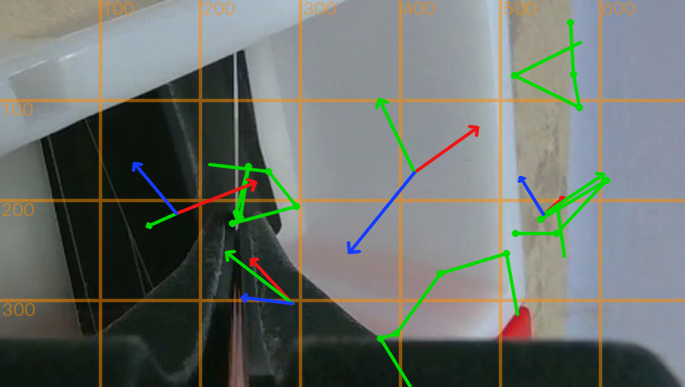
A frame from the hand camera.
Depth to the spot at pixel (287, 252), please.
roughly 22.3 cm
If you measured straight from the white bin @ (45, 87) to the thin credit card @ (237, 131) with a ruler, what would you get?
roughly 12.7 cm
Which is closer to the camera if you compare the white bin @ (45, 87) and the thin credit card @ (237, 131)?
the white bin
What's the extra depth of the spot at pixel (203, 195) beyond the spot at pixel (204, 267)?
roughly 8.9 cm
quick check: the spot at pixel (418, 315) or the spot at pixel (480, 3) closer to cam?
the spot at pixel (480, 3)
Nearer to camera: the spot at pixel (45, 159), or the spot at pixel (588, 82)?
the spot at pixel (45, 159)
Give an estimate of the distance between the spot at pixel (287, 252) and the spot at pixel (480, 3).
roughly 10.6 cm
